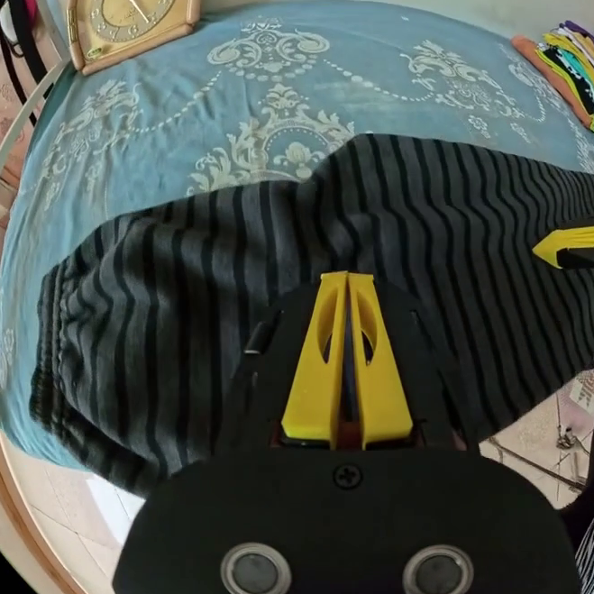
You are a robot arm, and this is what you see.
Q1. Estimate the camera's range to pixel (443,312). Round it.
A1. Around 22cm.

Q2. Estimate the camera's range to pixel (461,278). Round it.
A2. Around 23cm.

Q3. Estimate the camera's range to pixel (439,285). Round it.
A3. Around 23cm.

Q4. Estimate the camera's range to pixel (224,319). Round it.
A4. Around 21cm.

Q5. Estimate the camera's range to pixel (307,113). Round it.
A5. Around 31cm.

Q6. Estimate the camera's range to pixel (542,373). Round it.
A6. Around 19cm.

